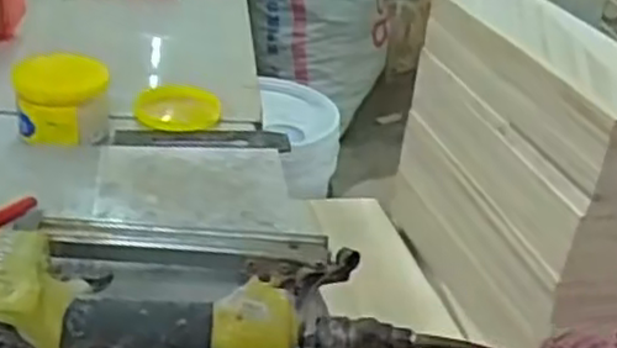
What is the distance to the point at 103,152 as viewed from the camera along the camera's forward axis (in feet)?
2.30

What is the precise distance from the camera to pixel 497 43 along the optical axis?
1.993ft

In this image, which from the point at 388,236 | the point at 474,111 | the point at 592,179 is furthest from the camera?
the point at 388,236

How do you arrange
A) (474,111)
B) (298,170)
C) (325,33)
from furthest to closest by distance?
(325,33)
(298,170)
(474,111)

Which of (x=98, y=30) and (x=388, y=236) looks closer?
(x=388, y=236)

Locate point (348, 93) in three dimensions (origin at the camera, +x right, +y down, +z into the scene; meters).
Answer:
(0.111, -0.223, 2.314)

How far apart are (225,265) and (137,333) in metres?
0.11

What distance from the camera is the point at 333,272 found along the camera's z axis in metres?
0.54

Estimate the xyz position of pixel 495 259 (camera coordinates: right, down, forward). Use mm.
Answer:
(139, 64, 624)

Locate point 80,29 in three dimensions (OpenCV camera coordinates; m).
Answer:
(-0.294, -0.187, 1.086)

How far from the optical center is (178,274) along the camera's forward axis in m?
0.55

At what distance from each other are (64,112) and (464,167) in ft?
1.08

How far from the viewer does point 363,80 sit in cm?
235.0

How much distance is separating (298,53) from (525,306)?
63.19 inches

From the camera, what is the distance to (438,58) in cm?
72.6

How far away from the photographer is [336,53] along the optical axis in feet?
7.12

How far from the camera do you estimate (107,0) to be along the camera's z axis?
41.64 inches

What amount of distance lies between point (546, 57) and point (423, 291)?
0.24 metres

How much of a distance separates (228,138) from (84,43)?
436mm

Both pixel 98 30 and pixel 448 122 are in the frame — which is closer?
pixel 448 122

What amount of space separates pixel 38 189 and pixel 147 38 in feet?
1.55

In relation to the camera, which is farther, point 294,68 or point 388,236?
point 294,68

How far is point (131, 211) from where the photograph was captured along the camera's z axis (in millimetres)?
628
